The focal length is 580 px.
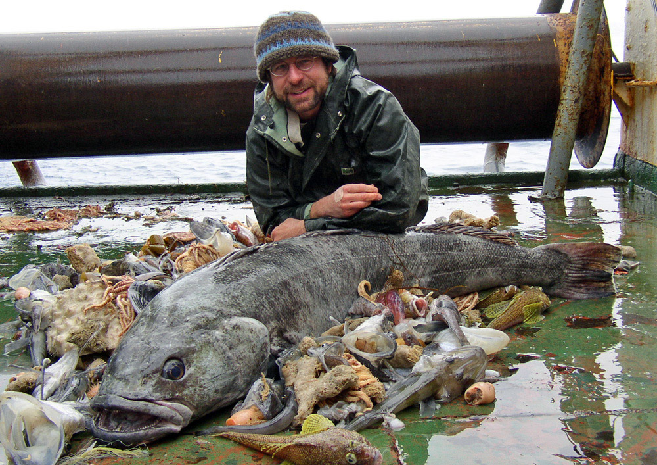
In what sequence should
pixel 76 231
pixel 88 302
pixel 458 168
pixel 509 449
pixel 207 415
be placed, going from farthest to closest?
pixel 458 168, pixel 76 231, pixel 88 302, pixel 207 415, pixel 509 449

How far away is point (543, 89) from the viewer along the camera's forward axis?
7.12 meters

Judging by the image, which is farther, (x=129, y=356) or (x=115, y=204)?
(x=115, y=204)

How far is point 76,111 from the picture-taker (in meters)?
6.99

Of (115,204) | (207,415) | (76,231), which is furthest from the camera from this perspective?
(115,204)

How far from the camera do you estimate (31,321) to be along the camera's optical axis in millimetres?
3449

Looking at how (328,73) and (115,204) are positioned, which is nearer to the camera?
(328,73)

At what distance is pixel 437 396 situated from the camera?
2.52 m

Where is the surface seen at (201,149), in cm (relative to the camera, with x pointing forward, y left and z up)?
(751, 166, 108)

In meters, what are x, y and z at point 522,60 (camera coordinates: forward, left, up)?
(7.00, -2.35, 2.09)

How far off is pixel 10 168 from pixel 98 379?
20.6 m

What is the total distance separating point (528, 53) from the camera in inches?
276

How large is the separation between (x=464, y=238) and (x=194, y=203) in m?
4.81

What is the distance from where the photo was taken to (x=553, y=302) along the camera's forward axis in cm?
385

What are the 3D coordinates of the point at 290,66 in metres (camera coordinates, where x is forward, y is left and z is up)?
(3.78, 0.25, 1.08)

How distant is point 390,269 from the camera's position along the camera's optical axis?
3756 mm

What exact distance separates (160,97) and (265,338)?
4965mm

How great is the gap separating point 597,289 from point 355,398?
218 centimetres

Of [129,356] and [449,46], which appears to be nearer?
[129,356]

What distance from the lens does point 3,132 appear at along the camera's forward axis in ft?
23.4

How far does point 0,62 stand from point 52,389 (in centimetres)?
557

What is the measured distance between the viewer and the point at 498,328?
3.33 meters

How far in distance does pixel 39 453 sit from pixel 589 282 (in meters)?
3.32
